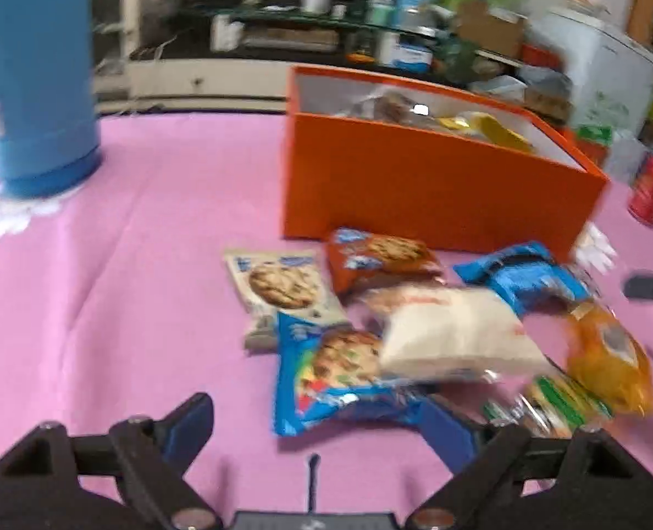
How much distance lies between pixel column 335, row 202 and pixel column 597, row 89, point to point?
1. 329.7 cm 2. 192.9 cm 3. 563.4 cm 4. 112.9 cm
2.
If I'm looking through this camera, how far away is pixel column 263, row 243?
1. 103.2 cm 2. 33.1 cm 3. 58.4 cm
2.
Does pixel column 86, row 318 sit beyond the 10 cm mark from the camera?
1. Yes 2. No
1.
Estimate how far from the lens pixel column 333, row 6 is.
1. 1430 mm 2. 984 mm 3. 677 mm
1.
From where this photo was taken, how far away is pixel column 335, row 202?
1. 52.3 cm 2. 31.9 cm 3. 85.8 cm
2.
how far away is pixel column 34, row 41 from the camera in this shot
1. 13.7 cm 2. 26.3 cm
2.
